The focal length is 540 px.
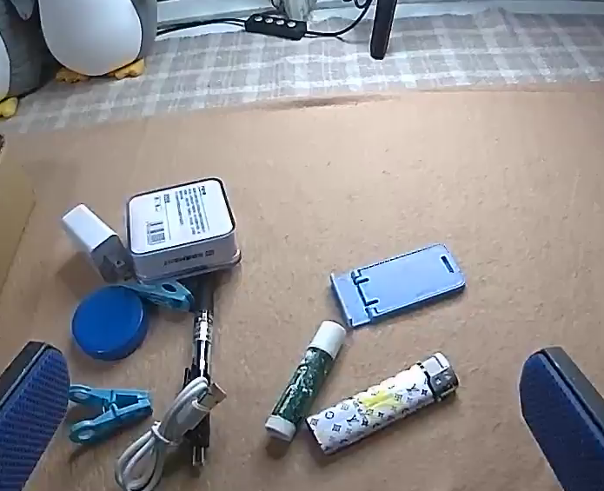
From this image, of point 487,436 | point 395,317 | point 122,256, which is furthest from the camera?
point 122,256

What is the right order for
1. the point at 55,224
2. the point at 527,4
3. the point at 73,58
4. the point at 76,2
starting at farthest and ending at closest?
the point at 527,4 → the point at 73,58 → the point at 76,2 → the point at 55,224

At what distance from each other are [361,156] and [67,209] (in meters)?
0.238

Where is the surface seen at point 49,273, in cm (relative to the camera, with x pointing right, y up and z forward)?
(-18.5, -2.4, 36.3)

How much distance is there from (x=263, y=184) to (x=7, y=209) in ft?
0.651

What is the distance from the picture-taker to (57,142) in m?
0.463

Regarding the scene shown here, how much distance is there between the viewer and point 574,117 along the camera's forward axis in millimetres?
405

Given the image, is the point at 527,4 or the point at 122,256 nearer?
the point at 122,256

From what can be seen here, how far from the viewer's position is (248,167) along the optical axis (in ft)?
1.347

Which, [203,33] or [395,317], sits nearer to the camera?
[395,317]

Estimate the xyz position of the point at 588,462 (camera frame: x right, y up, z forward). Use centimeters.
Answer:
(5.0, -3.9, 7.9)

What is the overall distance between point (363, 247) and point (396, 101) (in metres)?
0.160

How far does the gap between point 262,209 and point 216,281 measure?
0.217 feet

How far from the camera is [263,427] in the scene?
0.280 m

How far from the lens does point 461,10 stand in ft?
1.764

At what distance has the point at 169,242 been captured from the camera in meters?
0.321

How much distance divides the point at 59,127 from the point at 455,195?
1.231 feet

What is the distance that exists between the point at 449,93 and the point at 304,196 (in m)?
0.170

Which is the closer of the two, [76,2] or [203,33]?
[76,2]

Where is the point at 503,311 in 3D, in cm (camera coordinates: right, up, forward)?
(12.1, -4.1, 30.5)

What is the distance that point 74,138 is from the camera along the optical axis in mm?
464

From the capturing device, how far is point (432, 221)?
356 millimetres

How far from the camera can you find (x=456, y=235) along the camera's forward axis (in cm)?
34.6
